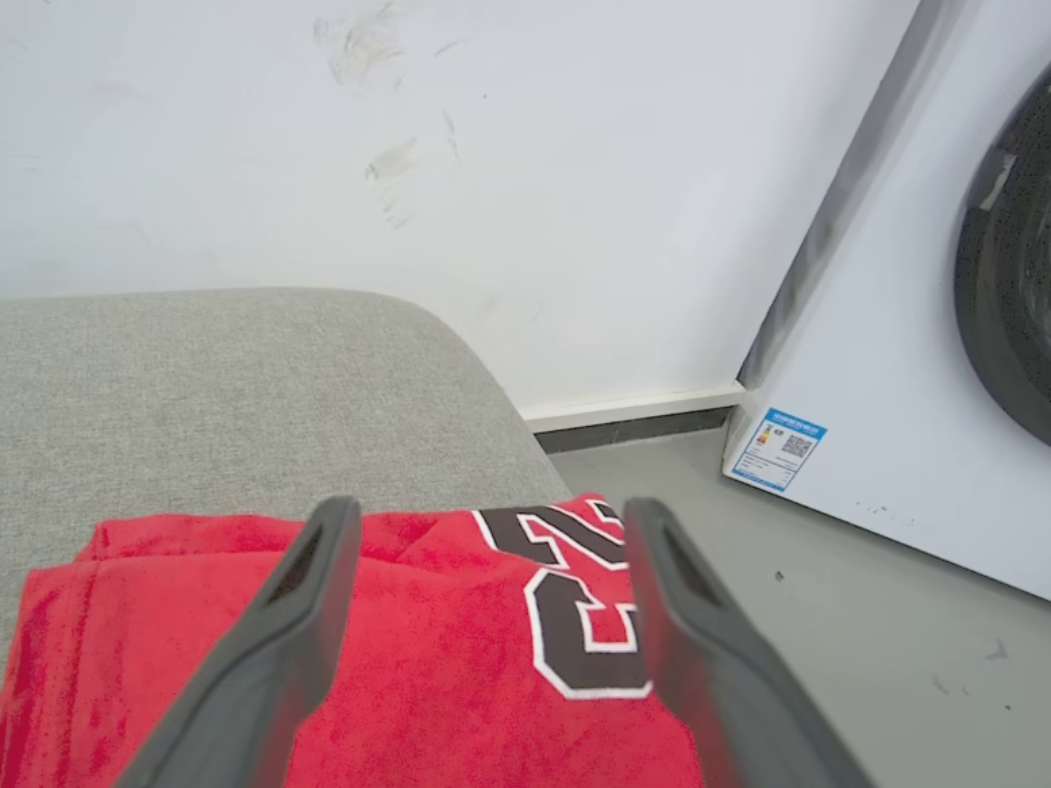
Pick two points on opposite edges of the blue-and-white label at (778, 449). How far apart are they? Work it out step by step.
True span ~ 9.7 cm
Opposite edges: (758, 482), (798, 418)
Apparent span = sqrt((798 - 758)**2 + (482 - 418)**2) = 75 px
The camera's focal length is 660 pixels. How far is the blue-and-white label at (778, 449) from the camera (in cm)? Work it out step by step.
Depth = focal length * true span / apparent span = 660 * 9.7 / 75 = 85.4 cm
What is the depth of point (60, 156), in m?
0.471
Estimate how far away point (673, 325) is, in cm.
81.1
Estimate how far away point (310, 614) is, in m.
0.082
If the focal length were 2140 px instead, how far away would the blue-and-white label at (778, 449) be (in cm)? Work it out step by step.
Depth = focal length * true span / apparent span = 2140 * 9.7 / 75 = 276.8 cm
